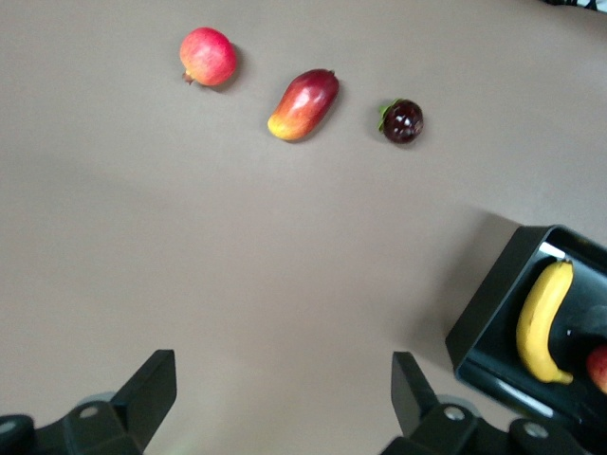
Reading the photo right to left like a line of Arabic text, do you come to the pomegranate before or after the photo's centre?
after
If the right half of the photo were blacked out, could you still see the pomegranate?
yes
